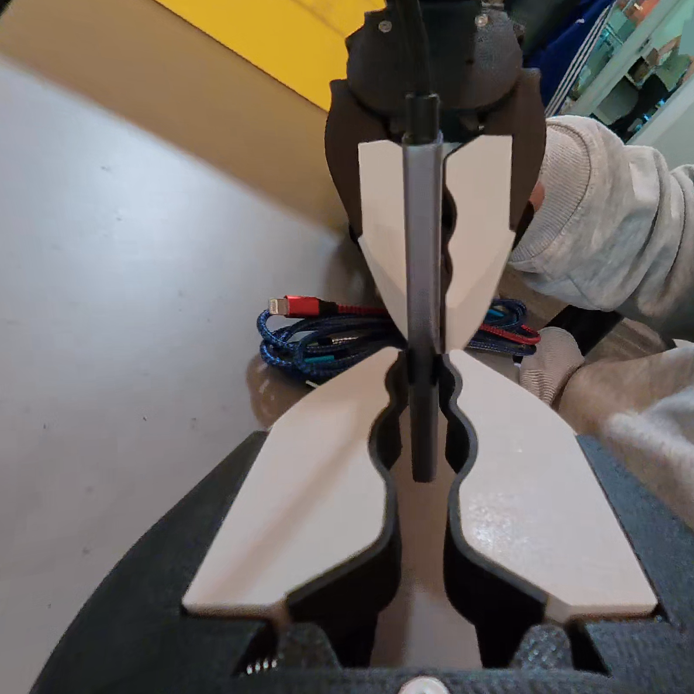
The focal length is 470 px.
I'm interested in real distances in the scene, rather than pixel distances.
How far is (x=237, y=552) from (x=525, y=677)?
1.76 inches

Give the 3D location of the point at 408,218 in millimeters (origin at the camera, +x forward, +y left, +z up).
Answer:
(110, -15, 29)

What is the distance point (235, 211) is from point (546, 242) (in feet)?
0.680

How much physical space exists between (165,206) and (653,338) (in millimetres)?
454

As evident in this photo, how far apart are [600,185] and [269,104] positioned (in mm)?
224

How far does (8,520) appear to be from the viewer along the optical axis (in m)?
0.131

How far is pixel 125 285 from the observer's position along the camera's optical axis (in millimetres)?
193

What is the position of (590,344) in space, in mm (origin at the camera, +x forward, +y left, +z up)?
(482, -270, 3)

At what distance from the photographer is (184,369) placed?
0.180 meters

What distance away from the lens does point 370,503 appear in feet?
0.256

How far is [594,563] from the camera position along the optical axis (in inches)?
2.40

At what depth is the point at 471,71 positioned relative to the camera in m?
0.196

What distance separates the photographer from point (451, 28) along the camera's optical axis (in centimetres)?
20.3

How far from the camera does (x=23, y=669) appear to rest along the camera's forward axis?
11.4 cm

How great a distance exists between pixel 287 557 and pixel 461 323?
0.425ft

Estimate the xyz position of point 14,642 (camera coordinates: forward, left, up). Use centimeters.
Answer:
(11.6, 7.3, -6.7)

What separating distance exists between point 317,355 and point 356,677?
14.6cm

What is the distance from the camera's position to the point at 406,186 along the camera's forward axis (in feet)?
0.351
